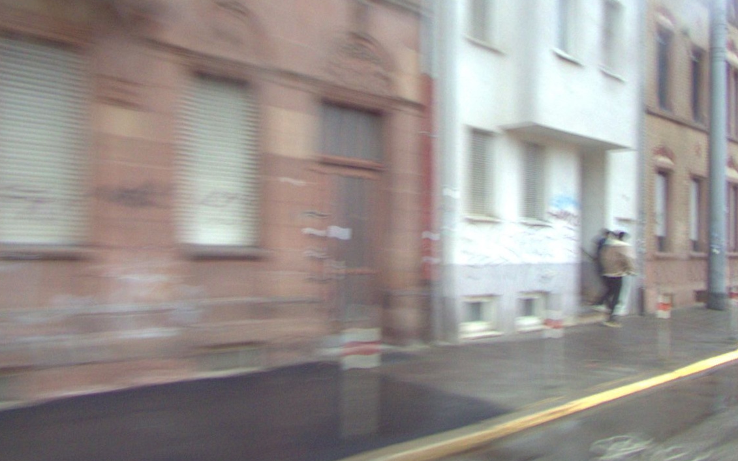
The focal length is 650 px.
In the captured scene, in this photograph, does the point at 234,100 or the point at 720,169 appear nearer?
the point at 234,100

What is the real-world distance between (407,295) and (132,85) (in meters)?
4.81

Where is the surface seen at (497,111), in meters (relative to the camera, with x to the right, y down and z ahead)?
(2.14, -1.92, 11.20)

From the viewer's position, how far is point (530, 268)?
467 inches

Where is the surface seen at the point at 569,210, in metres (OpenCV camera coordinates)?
(3.82, -0.36, 12.89)

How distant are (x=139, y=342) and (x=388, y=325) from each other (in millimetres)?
4025

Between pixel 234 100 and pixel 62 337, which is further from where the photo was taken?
pixel 234 100

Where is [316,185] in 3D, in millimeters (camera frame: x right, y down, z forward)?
(-725, -583, 8715)

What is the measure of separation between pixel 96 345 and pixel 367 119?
16.4 feet

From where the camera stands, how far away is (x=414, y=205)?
965 centimetres

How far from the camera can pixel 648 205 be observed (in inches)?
602

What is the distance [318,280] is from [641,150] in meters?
9.69

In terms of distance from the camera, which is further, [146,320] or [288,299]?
[288,299]

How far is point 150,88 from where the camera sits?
6.61 metres

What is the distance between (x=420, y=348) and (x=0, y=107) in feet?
19.4

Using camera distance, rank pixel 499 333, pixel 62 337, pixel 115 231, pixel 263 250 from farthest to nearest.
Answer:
pixel 499 333, pixel 263 250, pixel 115 231, pixel 62 337

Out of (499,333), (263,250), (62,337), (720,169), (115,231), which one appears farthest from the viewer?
(720,169)

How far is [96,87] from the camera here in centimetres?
622

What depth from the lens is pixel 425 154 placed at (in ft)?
32.2

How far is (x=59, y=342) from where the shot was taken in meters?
5.78

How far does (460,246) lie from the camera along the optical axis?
10.4 meters

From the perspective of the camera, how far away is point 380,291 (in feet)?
31.3

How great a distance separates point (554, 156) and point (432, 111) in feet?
11.7
